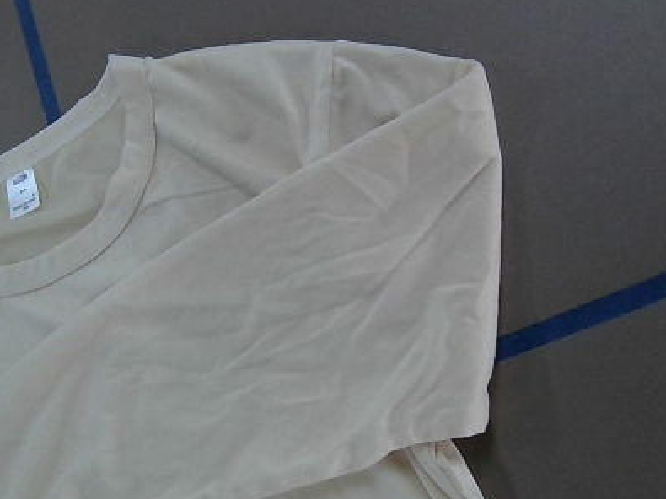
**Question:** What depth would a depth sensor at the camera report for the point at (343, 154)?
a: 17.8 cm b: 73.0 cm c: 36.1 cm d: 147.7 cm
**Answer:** c

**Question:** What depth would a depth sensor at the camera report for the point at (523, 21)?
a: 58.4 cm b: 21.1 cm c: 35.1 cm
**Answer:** c

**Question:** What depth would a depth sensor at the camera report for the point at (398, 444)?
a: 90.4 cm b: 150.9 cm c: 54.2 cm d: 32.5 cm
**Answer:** d

